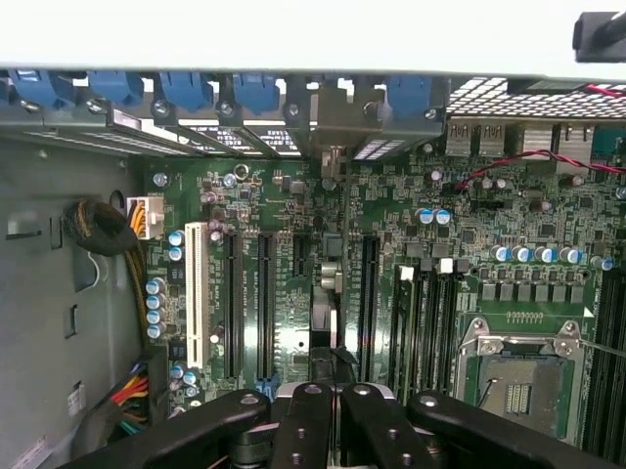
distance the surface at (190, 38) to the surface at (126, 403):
200 mm
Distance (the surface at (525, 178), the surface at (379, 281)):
104 mm
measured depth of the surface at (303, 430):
84 mm
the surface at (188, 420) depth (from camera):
89 mm
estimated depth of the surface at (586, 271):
227 mm
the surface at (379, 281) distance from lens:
231 mm
